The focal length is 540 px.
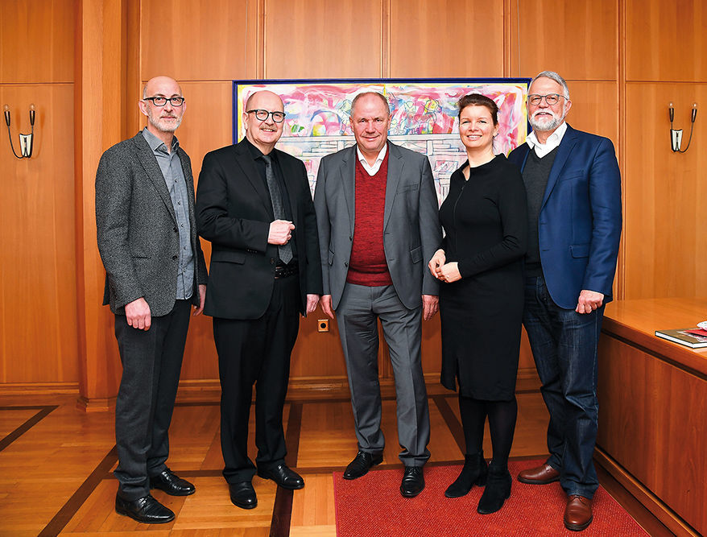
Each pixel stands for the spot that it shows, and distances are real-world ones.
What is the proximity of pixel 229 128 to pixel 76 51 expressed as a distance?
1.10 m

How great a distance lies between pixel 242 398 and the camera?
2430 mm

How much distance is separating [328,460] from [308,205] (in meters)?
1.34

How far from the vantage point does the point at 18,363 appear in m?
3.91

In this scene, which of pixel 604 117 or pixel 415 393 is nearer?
pixel 415 393

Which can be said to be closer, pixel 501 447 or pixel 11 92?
pixel 501 447

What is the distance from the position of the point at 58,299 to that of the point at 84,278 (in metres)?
0.51

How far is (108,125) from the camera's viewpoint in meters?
3.56

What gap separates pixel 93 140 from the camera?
3539mm

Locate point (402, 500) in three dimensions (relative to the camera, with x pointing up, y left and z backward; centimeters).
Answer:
(-103, -22, -239)

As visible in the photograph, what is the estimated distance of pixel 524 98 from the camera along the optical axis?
3.84 meters

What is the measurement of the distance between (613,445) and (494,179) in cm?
140

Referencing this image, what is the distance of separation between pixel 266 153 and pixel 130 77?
192 centimetres

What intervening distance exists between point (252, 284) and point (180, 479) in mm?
1020

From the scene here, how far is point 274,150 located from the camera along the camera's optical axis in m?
2.52

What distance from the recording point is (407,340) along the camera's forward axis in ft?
8.42

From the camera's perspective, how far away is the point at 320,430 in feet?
10.8

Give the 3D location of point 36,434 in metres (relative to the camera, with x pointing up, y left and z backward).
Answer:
(-1.00, 1.91, -3.25)

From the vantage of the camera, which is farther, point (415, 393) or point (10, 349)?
point (10, 349)

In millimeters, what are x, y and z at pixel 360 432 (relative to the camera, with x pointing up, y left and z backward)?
(-825, -34, -2705)

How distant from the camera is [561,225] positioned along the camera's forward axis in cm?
224
